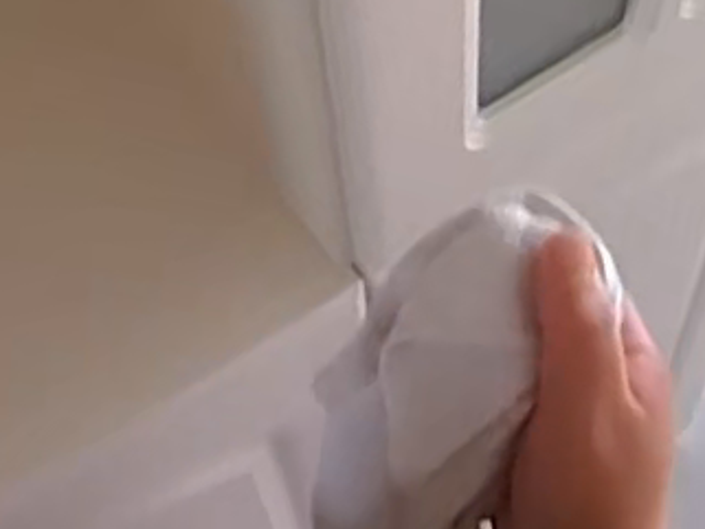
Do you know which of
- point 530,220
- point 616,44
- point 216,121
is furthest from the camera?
point 216,121

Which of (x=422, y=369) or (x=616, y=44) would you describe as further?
(x=616, y=44)

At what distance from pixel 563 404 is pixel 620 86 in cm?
35.2

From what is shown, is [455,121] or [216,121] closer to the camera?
[455,121]

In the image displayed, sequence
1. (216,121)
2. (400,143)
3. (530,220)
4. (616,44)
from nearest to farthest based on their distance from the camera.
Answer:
(530,220), (400,143), (616,44), (216,121)

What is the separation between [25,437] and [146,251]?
14.1 cm

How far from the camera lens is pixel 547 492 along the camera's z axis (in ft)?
1.362

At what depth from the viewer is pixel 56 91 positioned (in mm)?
839

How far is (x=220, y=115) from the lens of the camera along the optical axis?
2.718ft

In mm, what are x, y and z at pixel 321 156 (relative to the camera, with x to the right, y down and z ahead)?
(-14, -51, 639)

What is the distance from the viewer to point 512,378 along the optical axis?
0.412m

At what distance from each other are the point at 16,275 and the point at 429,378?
491 mm

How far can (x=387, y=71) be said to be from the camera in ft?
1.878

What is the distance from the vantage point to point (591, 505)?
0.406 m

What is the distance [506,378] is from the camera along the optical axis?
1.355ft

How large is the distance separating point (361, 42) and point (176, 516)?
38.8 centimetres

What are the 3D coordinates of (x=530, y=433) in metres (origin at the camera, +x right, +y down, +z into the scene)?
(0.057, 0.054, 0.413)

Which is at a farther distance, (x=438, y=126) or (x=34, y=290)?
(x=34, y=290)

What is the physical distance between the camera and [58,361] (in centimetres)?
85.5

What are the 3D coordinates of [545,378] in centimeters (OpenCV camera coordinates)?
(6.1, 3.6, 40.7)

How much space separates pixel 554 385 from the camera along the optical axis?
1.328 feet

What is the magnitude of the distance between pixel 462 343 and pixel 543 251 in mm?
40

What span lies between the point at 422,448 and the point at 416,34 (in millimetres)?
210
